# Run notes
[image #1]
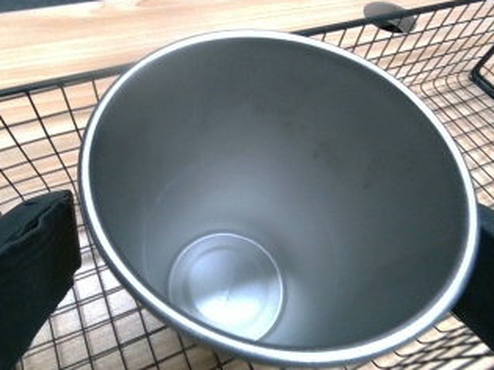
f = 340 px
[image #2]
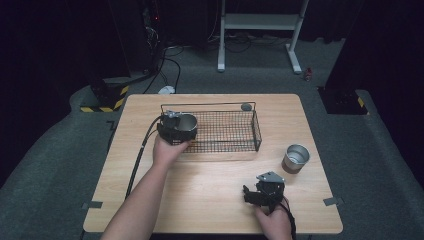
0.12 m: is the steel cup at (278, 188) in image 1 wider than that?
no
